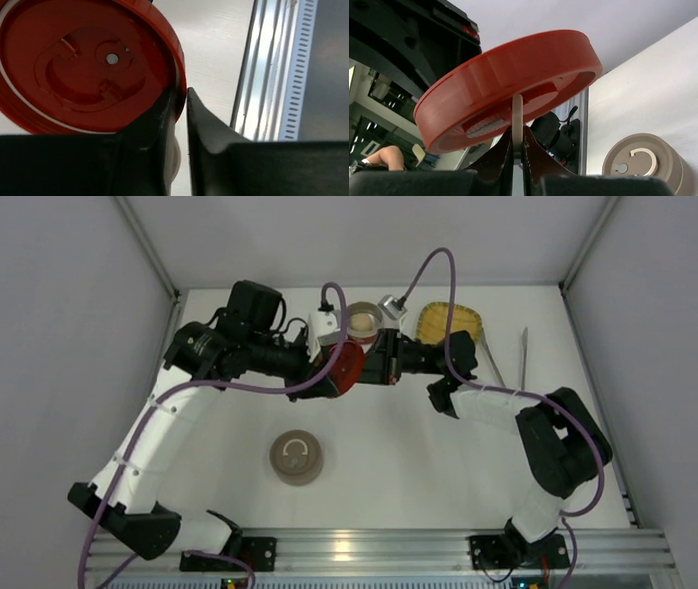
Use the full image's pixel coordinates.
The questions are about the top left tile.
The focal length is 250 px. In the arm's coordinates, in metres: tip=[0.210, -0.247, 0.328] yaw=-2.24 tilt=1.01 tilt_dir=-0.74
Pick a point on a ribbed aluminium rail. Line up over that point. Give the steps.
Ribbed aluminium rail: at (269, 67)
Going straight down, the gripper lands at: (178, 93)
Offset right in the picture ≈ 0.212 m
Offset up in the picture ≈ 0.056 m
Picture right, in the arm's axes = (cos(yaw), sin(yaw)) = (cos(-2.24), sin(-2.24)) = (-0.620, -0.784)
Picture up, in the arm's axes = (-sin(yaw), cos(yaw)) = (0.784, -0.620)
Move = offset right * picture right + offset up * picture up = 0.212 * (-0.620, -0.784) + 0.056 * (0.784, -0.620) = (-0.088, -0.201) m
New position = tip + move = (0.210, -0.247) + (-0.088, -0.201) = (0.122, -0.448) m
Length of the move = sqrt((-0.088)^2 + (-0.201)^2) = 0.219 m
Already lined up (within 0.02 m)? 0.219 >= 0.02, so no
